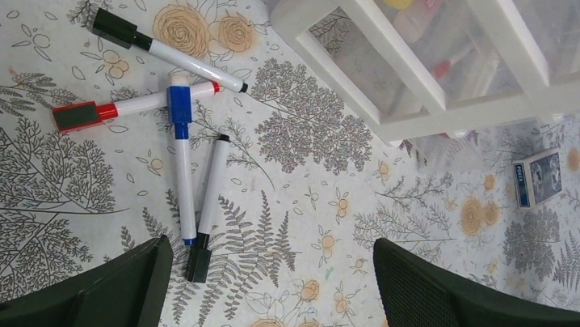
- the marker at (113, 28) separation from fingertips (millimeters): 166
